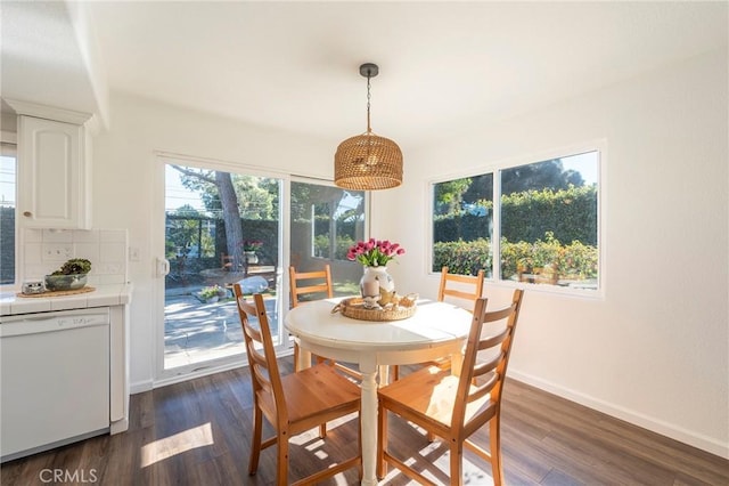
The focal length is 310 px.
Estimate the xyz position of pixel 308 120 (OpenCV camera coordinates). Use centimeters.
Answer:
(-54, -118, 298)

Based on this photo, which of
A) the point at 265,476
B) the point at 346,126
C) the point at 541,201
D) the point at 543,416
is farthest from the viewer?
the point at 346,126

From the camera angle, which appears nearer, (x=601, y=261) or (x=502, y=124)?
(x=601, y=261)

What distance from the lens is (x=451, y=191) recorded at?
3473 millimetres

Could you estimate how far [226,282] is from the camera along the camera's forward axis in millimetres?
3008

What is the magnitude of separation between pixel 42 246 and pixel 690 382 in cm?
439

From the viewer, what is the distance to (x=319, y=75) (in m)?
2.17

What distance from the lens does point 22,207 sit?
198cm

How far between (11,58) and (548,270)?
3.64 metres

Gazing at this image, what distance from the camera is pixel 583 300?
2379mm

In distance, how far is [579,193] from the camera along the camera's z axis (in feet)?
8.07

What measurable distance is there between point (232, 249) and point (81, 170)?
4.09ft

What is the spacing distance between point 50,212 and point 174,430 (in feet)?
5.43

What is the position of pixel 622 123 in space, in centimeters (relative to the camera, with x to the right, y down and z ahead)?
(182, -84, 218)

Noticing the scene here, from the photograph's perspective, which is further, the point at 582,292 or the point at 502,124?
the point at 502,124

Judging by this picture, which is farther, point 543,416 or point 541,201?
point 541,201

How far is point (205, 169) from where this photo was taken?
113 inches

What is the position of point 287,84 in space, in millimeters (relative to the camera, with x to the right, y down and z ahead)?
(-574, -1178, 2305)

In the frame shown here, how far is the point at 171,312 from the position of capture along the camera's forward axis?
2770 mm

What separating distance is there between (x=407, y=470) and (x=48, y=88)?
280cm

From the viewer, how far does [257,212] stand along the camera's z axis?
3.17m

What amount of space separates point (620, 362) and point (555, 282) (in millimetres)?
688

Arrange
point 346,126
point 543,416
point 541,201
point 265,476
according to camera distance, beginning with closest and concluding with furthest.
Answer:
1. point 265,476
2. point 543,416
3. point 541,201
4. point 346,126
